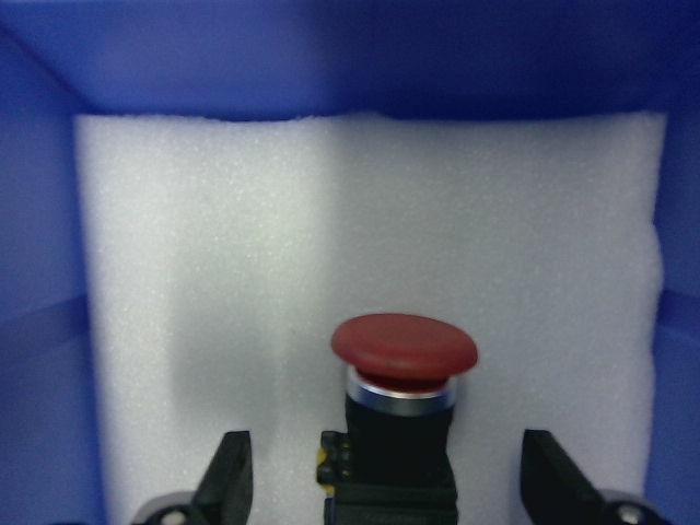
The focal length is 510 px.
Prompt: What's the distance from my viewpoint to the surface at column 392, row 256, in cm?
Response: 15.2 centimetres

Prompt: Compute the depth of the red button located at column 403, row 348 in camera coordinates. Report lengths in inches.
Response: 4.9 inches

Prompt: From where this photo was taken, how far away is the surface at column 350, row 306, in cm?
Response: 15.4 centimetres

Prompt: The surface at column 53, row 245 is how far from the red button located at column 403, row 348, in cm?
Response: 9.8 centimetres

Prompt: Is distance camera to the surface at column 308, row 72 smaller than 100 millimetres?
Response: nope

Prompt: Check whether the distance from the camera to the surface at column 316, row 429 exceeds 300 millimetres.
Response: nope

